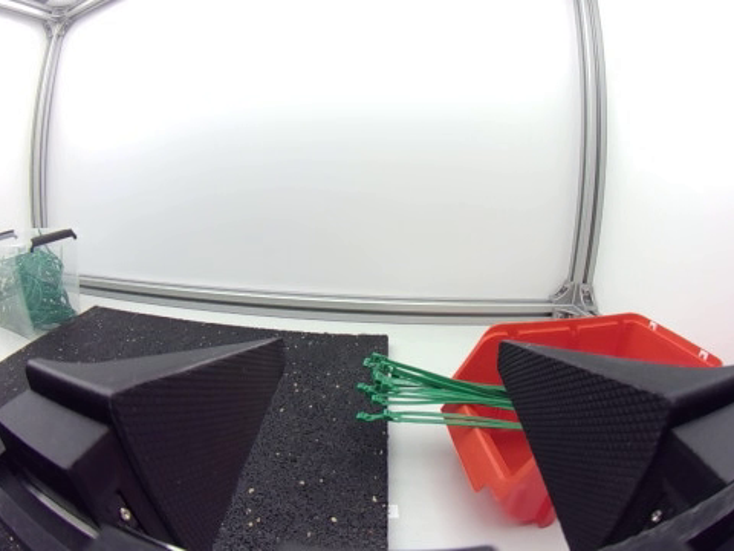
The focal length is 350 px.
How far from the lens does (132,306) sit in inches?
24.46

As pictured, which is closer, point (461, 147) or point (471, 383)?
point (471, 383)

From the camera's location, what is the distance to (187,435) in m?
0.06

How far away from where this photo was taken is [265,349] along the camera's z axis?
0.305ft

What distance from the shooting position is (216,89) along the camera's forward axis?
0.56m

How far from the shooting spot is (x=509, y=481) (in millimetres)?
178

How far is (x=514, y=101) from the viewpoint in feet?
1.76

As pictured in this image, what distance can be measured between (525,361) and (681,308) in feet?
1.46

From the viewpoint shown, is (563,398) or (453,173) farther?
(453,173)

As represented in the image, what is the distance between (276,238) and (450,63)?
1.493 ft

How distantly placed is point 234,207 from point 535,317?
61.2 cm

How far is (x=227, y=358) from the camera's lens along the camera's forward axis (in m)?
0.07

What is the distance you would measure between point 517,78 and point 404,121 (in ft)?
0.77

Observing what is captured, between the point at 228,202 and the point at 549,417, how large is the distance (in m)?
0.66

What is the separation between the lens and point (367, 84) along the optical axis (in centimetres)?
54.8

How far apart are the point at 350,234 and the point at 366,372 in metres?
0.28

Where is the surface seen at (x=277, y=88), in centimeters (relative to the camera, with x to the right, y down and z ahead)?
(-17.1, -34.0, 55.8)

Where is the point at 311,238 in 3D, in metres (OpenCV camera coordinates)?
(-0.103, -0.068, 0.632)

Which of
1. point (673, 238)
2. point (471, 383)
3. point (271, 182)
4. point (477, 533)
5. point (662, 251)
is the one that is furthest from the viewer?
point (271, 182)

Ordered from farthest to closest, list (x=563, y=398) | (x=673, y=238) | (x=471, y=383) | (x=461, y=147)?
(x=461, y=147) > (x=673, y=238) > (x=471, y=383) > (x=563, y=398)

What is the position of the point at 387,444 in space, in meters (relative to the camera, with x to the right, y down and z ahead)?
(0.018, 0.167, 0.314)

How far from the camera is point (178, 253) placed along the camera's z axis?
0.66 metres
